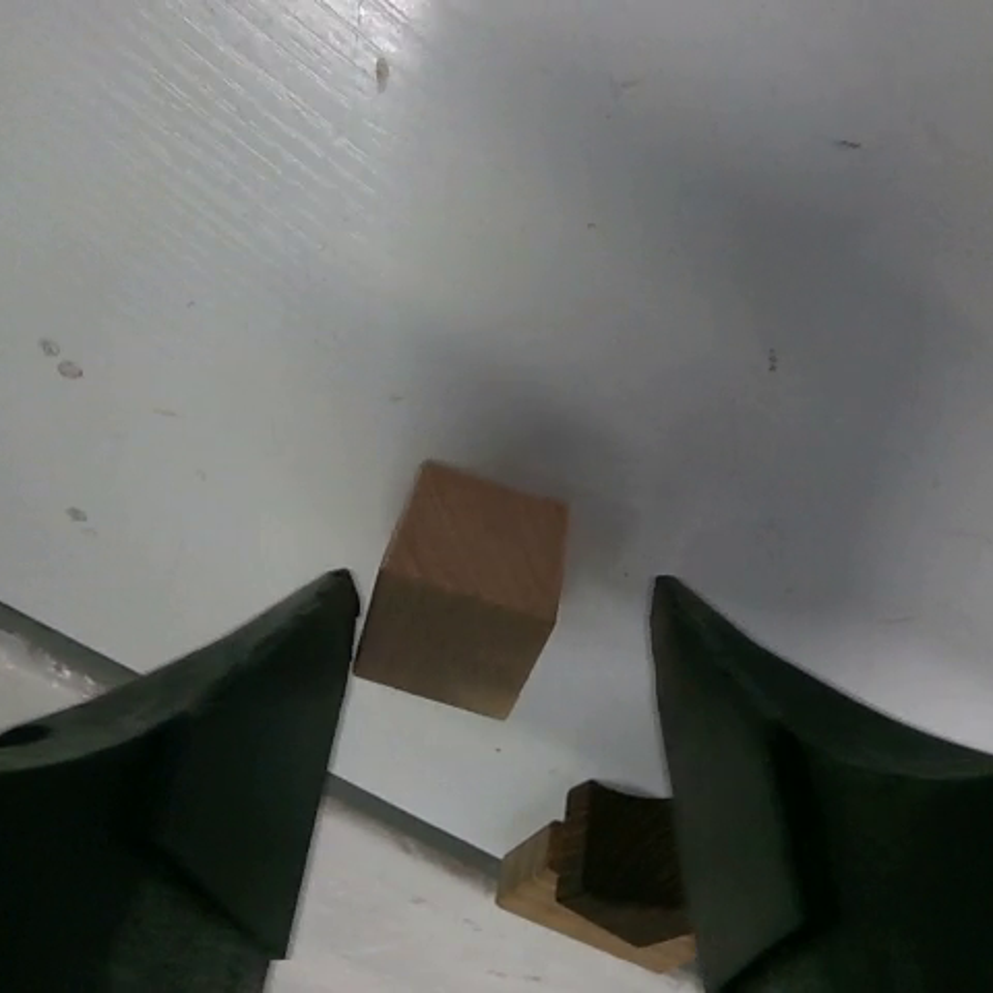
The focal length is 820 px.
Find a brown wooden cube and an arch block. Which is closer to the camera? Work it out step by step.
Brown wooden cube: pixel (466, 586), depth ≈ 13.1 cm
Arch block: pixel (621, 853), depth ≈ 19.8 cm
Depths: 13.1 < 19.8
Answer: brown wooden cube
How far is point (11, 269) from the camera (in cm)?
13.9
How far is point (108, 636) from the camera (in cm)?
20.2
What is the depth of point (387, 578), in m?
0.130
